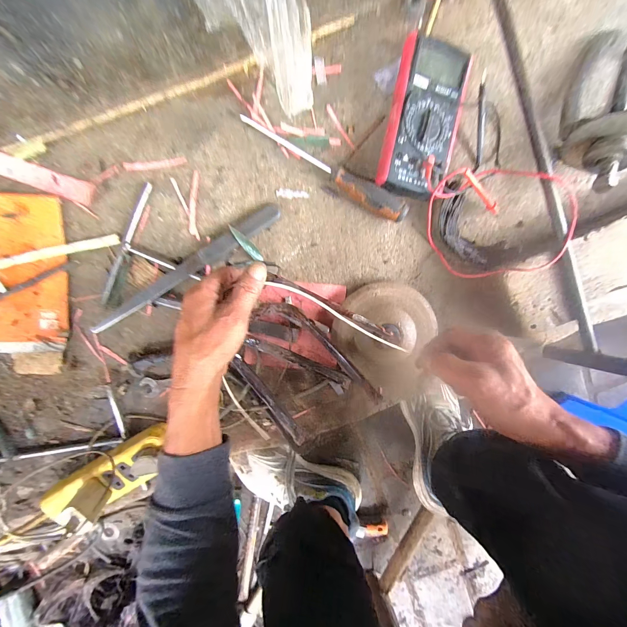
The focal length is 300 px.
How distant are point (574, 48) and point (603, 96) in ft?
0.254

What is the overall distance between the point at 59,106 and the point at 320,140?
321mm

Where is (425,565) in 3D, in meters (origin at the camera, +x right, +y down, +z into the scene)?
(0.249, 0.561, 0.672)

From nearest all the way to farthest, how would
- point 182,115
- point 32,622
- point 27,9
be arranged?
point 27,9
point 182,115
point 32,622

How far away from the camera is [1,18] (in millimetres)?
266

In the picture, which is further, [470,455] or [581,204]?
[581,204]

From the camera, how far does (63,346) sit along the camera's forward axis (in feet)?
1.364

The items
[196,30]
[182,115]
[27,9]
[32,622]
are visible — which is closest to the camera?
[27,9]

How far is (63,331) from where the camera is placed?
1.343 feet

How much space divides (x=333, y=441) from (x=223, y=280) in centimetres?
45.4

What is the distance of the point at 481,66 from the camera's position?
41.2cm

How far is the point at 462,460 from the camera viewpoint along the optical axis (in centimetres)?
32.6

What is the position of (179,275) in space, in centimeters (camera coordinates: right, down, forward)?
(-17.8, -5.1, 40.1)

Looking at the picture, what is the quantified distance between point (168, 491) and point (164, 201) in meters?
0.346

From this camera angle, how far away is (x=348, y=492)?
0.578 metres

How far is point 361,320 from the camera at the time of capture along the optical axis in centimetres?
35.2

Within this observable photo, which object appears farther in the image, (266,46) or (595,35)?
(595,35)

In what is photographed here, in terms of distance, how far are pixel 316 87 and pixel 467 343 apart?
379 mm

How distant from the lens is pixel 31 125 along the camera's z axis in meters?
0.373

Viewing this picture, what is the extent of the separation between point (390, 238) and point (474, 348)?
0.622 ft

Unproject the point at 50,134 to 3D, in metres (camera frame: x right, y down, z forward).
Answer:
(-0.339, -0.231, 0.389)

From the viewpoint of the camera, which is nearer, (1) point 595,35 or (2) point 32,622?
(1) point 595,35

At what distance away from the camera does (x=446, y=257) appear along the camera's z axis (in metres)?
0.417
